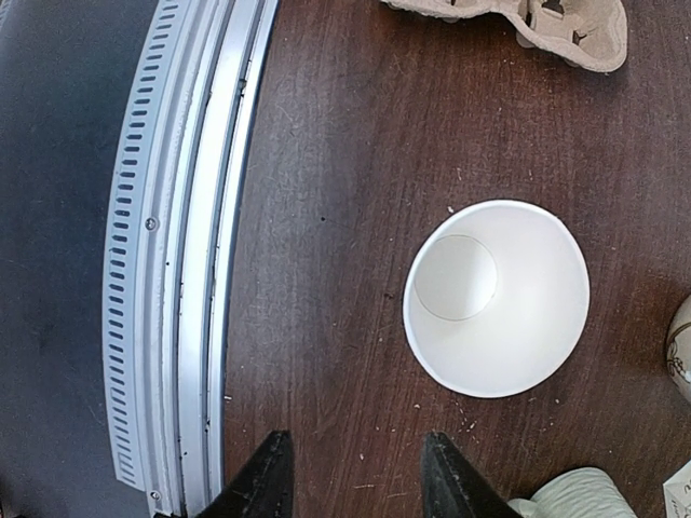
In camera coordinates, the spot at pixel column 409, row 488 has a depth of 266 mm.
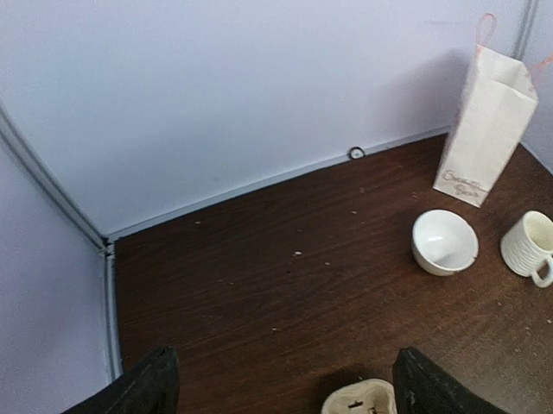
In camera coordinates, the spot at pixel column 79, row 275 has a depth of 461 mm.
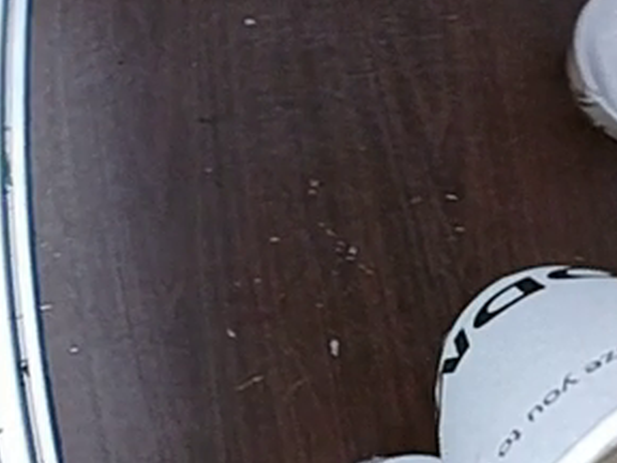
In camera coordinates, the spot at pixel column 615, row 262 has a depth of 471 mm.
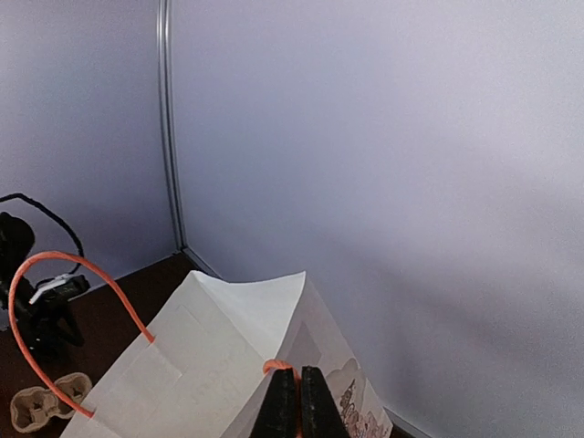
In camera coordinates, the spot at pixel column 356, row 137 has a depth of 427 mm.
